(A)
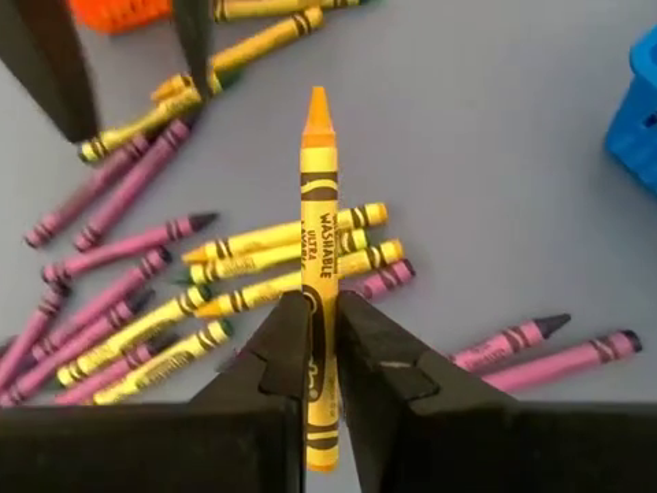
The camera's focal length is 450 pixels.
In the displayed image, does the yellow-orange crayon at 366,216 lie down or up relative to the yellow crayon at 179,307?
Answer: up
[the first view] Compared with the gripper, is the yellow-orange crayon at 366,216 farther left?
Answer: no
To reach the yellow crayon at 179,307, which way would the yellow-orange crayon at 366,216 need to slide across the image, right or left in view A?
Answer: left
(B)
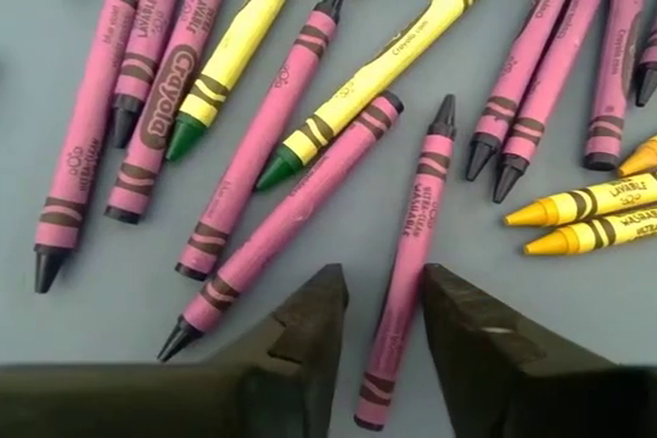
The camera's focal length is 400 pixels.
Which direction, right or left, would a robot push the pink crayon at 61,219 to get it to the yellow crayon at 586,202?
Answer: right
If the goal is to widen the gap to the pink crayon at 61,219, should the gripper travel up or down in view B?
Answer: down
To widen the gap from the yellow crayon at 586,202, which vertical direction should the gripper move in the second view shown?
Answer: down
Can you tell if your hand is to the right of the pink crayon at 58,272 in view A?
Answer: yes
